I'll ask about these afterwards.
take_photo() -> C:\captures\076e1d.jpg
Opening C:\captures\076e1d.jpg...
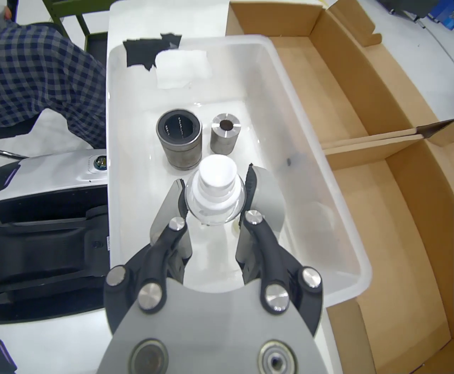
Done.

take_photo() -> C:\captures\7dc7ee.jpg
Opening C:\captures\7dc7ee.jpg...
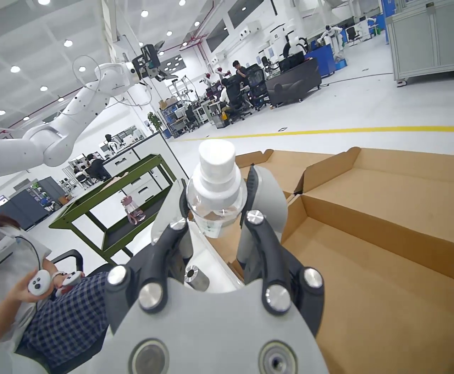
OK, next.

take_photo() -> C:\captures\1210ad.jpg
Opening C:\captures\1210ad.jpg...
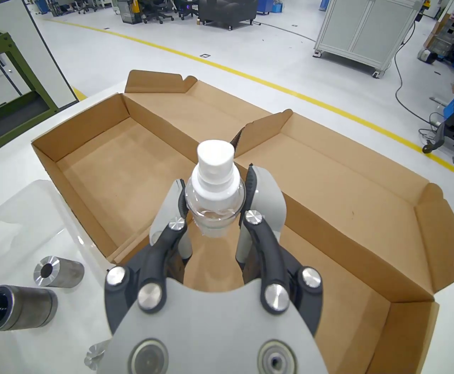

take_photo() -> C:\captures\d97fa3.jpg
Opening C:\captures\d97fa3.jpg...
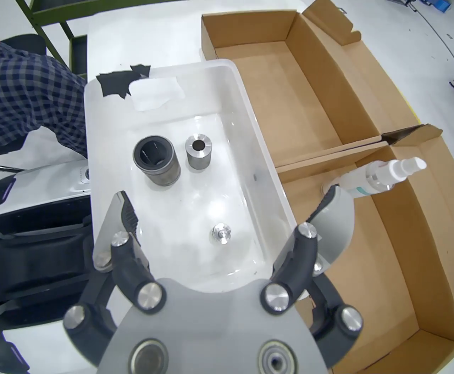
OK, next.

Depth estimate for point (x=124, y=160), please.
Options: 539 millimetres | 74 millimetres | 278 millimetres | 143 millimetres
278 millimetres

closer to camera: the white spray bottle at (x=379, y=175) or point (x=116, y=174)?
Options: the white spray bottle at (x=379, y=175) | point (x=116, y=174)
the white spray bottle at (x=379, y=175)

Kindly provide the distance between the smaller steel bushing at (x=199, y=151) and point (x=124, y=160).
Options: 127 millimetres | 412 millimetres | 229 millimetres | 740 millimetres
127 millimetres

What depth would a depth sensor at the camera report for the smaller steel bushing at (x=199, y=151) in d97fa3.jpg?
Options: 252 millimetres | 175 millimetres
252 millimetres

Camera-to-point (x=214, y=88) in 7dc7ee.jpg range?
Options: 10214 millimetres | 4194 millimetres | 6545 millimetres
4194 millimetres

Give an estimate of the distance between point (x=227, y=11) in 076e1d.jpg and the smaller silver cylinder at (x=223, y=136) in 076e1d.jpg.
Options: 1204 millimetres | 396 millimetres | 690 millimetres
396 millimetres

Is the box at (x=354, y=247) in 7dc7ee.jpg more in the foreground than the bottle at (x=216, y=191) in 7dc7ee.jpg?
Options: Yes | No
No

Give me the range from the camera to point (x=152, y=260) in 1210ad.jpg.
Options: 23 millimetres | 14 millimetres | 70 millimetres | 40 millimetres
70 millimetres

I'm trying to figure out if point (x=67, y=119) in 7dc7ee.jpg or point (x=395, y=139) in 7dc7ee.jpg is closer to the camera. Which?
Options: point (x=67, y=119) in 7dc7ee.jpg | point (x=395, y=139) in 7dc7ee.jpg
point (x=67, y=119) in 7dc7ee.jpg

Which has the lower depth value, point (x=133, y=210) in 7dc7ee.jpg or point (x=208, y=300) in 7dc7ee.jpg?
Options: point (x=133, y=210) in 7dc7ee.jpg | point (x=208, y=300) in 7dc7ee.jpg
point (x=208, y=300) in 7dc7ee.jpg

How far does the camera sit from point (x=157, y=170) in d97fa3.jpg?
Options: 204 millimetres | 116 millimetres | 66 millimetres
204 millimetres

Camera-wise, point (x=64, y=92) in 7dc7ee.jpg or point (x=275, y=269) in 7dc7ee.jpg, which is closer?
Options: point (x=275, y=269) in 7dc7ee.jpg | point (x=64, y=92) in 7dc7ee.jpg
point (x=275, y=269) in 7dc7ee.jpg

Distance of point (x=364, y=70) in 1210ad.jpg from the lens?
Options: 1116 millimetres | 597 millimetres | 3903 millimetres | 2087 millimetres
2087 millimetres

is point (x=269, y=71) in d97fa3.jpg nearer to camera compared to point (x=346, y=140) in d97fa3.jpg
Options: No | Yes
No

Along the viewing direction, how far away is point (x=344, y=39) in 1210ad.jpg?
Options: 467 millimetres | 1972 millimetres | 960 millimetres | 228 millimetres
1972 millimetres

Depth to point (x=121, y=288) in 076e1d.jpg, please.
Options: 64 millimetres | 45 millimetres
64 millimetres

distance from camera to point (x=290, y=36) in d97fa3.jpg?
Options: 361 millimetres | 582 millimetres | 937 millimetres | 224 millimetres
361 millimetres

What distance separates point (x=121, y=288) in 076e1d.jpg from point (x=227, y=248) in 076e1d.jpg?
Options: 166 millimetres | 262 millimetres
166 millimetres

